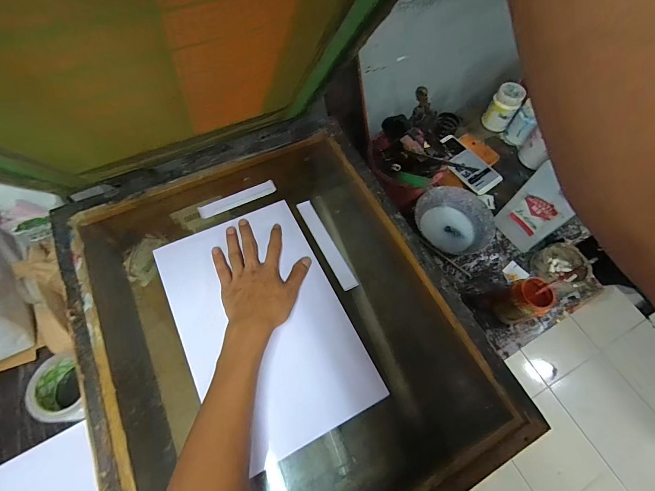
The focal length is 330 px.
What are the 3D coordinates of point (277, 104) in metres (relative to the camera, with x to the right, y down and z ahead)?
(-0.068, -0.193, 0.448)

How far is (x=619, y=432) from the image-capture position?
1204mm

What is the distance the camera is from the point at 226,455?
0.293 m

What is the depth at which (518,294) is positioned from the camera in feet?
1.838

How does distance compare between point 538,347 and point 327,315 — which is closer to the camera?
point 327,315

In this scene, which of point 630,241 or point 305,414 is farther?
point 305,414

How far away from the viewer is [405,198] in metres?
0.640

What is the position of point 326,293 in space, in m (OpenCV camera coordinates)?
(-0.002, 0.068, 0.467)

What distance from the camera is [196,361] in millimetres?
426

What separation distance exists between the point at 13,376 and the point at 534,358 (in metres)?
1.668

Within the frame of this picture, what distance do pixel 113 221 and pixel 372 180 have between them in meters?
0.464

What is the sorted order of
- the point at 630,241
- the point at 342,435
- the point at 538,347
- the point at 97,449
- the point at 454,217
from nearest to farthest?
the point at 630,241
the point at 97,449
the point at 342,435
the point at 454,217
the point at 538,347

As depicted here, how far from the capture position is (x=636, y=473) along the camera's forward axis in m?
1.163

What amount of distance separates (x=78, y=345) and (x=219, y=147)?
0.357 m

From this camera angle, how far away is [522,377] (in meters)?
1.346

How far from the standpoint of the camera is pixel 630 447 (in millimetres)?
1179

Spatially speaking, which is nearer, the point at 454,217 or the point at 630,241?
the point at 630,241

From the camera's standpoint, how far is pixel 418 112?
0.688 metres

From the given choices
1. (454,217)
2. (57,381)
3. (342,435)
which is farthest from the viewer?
(454,217)

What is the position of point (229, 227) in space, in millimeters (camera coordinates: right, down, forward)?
(-152, -27, 507)

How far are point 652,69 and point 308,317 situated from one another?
0.400 metres

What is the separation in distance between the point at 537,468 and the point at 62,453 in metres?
1.510

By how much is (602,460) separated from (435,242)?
1.195m
